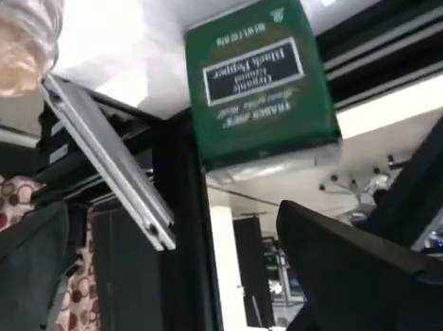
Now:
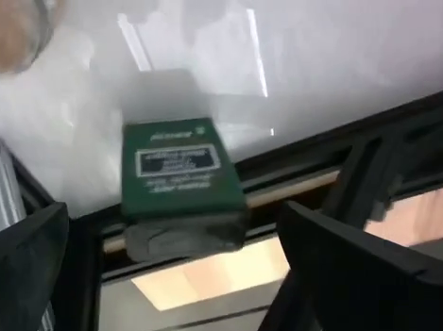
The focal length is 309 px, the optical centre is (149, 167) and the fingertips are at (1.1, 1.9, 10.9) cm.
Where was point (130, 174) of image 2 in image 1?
[199, 103]
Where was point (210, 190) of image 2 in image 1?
[292, 113]
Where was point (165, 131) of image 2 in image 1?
[232, 29]
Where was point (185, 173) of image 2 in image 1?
[261, 91]
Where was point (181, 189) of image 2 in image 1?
[258, 116]
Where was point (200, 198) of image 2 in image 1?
[281, 128]
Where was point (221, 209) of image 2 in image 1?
[306, 144]
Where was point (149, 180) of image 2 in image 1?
[221, 109]
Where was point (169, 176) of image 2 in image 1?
[242, 100]
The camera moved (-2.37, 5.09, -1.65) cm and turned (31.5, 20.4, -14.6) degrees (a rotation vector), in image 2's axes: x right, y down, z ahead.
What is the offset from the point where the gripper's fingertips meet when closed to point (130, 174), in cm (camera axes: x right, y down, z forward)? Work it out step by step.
Same point in image 1: (199, 103)
Lens distortion: small
Without the rotation = (199, 103) rotated by (-31.5, -20.4, 14.6) degrees = (78, 279)
Disparity in y = 279 - 174 = 105 px
Pixels from centre = 279 - 167 = 112 px
Depth = (focal length × move down - pixels from centre × move ahead) / disparity = (309 × 5.09 - 112 × (-1.65)) / 105 = (1572.81 - (-184.8)) / 105 = 1757.61 / 105 = 16.7 cm
Right of the camera = (x - centre x) × depth / focal length = (130 - 149) × 16.7 / 309 = -1.0 cm
Down from the camera = (y - centre y) × depth / focal length = (174 - 167) × 16.7 / 309 = 0.4 cm
From the fingertips = (right, down, depth) - fingertips = (-1.0, 0.4, 16.7) - (1.1, 1.9, 10.9) = (-2.1, -1.5, 5.8) cm
Is that point where the fingertips would close? no
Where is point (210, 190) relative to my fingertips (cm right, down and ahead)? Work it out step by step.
Same point in image 1: (292, 113)
Lens distortion: small
Without the rotation = (292, 113) rotated by (-31.5, -20.4, 14.6) degrees = (164, 311)
Disparity in y = 311 - 190 = 121 px
Pixels from centre = 311 - 167 = 144 px
Depth = (focal length × move down - pixels from centre × move ahead) / disparity = (309 × 5.09 - 144 × (-1.65)) / 121 = (1572.81 - (-237.6)) / 121 = 1810.41 / 121 = 15.0 cm
Right of the camera = (x - centre x) × depth / focal length = (210 - 149) × 15.0 / 309 = 3.0 cm
Down from the camera = (y - centre y) × depth / focal length = (190 - 167) × 15.0 / 309 = 1.1 cm
From the fingertips = (right, down, depth) - fingertips = (3.0, 1.1, 15.0) - (1.1, 1.9, 10.9) = (1.9, -0.8, 4.1) cm
Is that point where the fingertips would close? no
